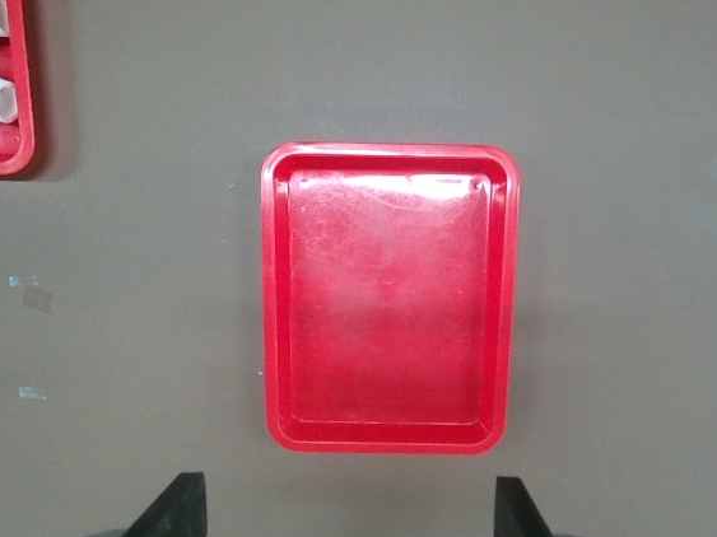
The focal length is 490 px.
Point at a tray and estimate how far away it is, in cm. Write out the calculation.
Pixel: (391, 238)
Endpoints: (386, 451), (390, 144)
Size in the image = √((390 - 386)² + (451 - 144)²) = 307 px
Actual size ≈ 32.9 cm
Depth = focal length · actual size / size in the image = 490 · 32.9 / 307 = 52.5 cm
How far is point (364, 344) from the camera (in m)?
0.56
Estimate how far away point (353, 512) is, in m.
0.59
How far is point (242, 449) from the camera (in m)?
0.58
